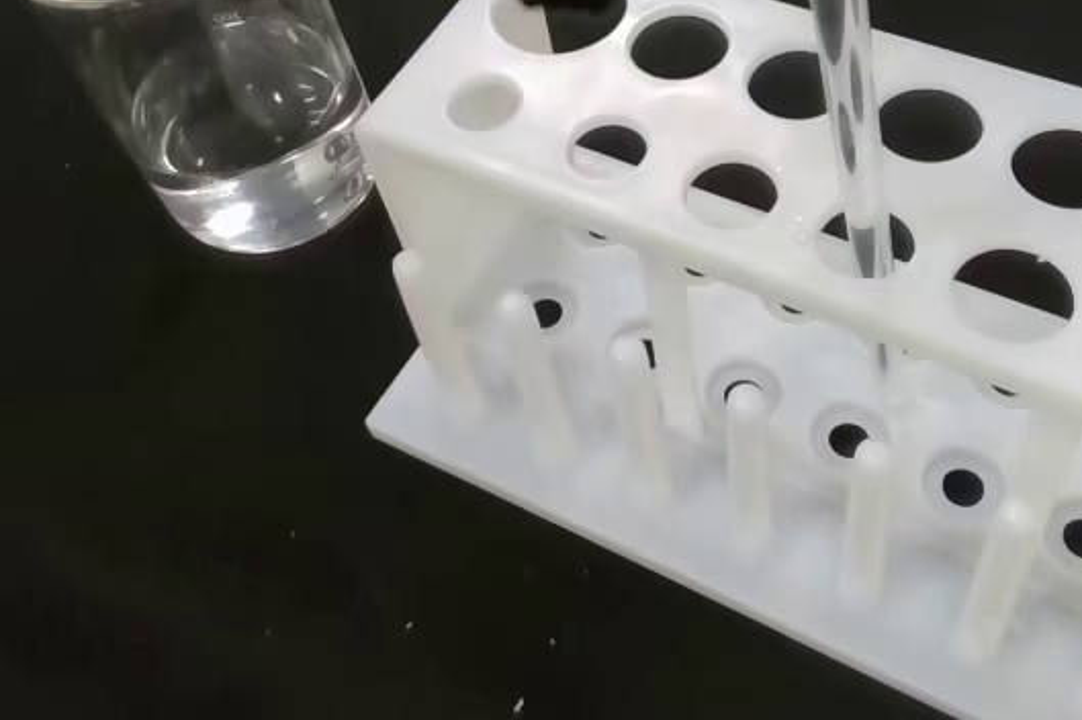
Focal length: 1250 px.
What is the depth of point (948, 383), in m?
0.312
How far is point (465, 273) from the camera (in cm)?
30.7
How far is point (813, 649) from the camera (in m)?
0.282
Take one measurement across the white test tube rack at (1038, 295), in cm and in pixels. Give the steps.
True size ≈ 13.3 cm
Edges: (774, 626), (940, 50)
Apparent size = √((940 − 774)² + (626 − 50)²) = 599 px
